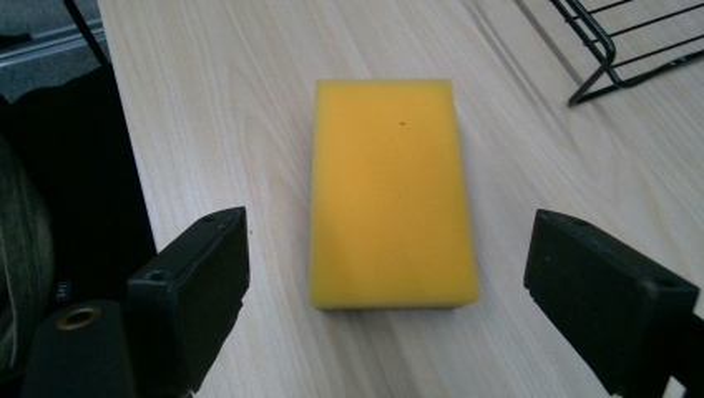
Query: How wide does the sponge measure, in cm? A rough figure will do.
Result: 7 centimeters
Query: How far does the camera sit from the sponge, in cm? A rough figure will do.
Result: 16 centimeters
